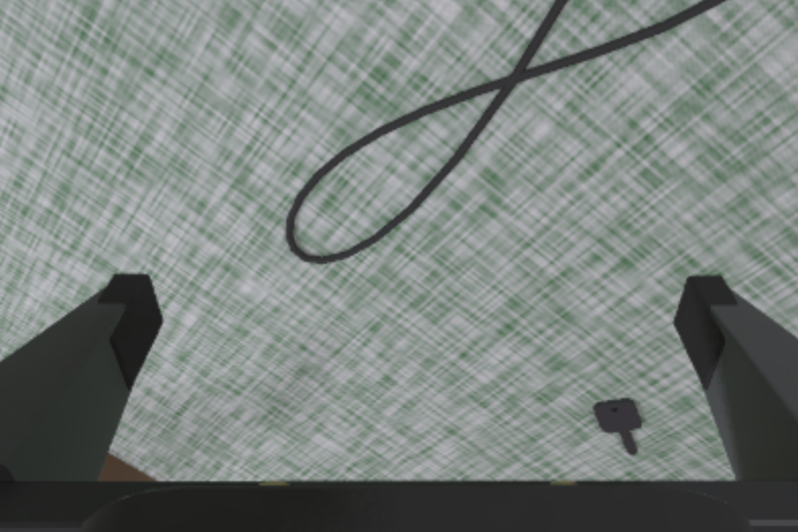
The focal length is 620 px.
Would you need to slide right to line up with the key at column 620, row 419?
yes

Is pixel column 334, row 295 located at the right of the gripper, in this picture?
no

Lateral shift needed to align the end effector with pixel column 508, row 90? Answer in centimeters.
right by 3.6

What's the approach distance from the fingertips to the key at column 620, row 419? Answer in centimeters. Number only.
13.0

